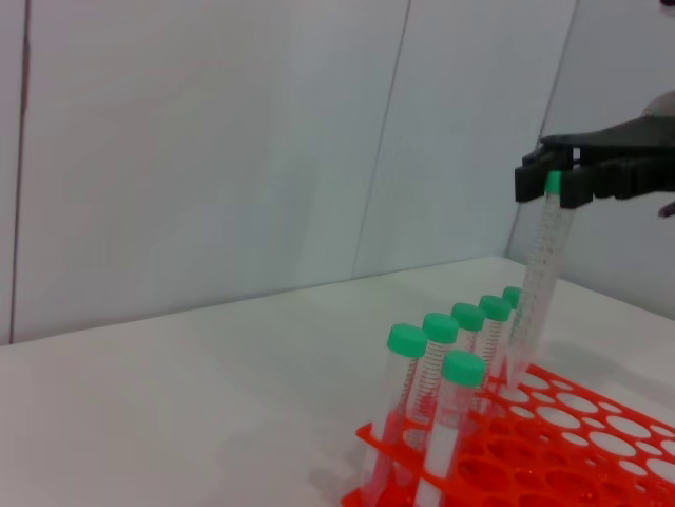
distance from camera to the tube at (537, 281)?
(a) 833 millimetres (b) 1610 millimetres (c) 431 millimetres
(c)
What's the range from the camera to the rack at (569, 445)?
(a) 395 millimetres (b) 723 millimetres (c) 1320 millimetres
(a)
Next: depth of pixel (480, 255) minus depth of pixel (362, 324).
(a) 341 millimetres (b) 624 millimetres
(a)
